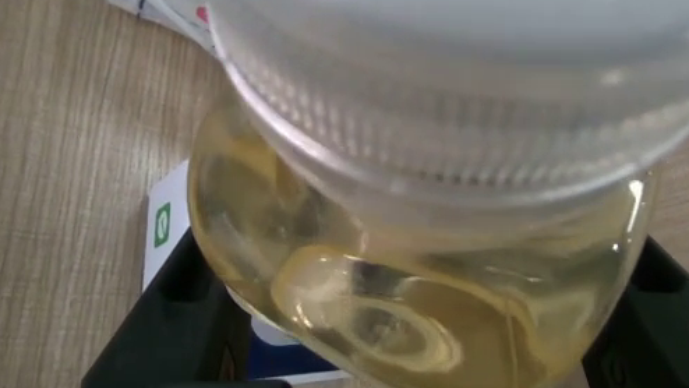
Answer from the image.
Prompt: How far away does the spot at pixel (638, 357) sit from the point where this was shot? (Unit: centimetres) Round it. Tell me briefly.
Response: 7 cm.

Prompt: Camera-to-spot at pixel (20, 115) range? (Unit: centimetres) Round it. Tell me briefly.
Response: Approximately 20 cm.

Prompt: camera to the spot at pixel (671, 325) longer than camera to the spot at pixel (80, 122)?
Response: no

